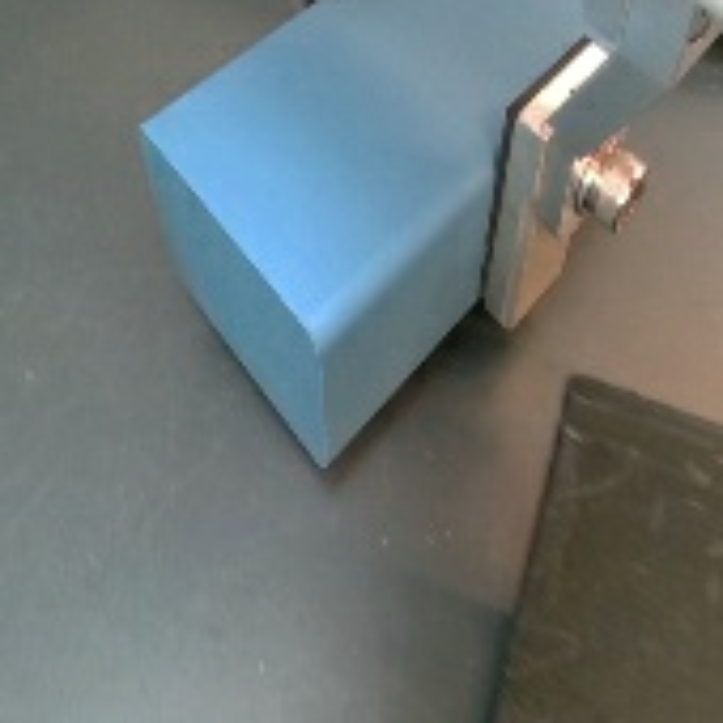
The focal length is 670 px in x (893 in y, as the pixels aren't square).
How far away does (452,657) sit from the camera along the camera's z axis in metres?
0.12

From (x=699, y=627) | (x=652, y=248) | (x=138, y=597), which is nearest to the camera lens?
(x=699, y=627)

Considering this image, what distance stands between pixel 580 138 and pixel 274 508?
0.08 meters

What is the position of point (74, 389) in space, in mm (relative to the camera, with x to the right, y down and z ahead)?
(-60, 4, 140)

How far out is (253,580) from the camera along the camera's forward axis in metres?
0.12

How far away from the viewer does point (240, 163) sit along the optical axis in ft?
0.42

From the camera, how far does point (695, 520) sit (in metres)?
0.10

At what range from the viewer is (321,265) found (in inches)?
4.58

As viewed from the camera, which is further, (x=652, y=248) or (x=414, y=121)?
(x=652, y=248)

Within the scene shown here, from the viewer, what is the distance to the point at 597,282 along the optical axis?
153mm

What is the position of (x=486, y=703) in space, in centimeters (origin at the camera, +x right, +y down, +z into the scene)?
(2.1, 4.4, 11.5)

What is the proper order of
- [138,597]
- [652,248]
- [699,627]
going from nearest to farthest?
[699,627], [138,597], [652,248]

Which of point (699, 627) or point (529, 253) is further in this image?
point (529, 253)

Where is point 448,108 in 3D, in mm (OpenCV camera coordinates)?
(18, -38, 132)

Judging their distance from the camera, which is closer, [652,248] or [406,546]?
[406,546]

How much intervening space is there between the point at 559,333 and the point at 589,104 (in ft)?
0.14

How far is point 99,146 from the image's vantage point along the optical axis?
17.0 centimetres

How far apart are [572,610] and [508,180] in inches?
2.32

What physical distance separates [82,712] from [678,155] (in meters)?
0.17

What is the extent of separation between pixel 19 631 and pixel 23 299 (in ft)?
0.19

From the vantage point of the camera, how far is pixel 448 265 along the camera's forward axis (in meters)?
0.13

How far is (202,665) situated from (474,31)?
110 millimetres

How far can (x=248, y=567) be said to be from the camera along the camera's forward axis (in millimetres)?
124
